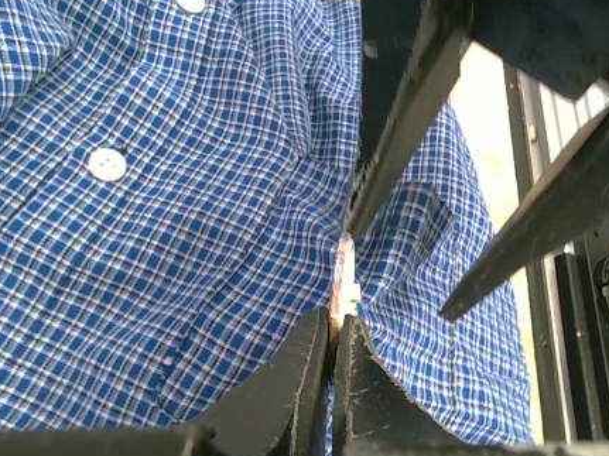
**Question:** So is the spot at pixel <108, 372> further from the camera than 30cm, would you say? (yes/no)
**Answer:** no

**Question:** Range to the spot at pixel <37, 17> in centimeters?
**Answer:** approx. 21cm

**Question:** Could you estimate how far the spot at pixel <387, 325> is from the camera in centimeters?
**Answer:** approx. 21cm

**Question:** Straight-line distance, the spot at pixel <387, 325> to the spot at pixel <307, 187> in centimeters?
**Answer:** approx. 7cm

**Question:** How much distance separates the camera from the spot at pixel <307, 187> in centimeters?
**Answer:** approx. 23cm

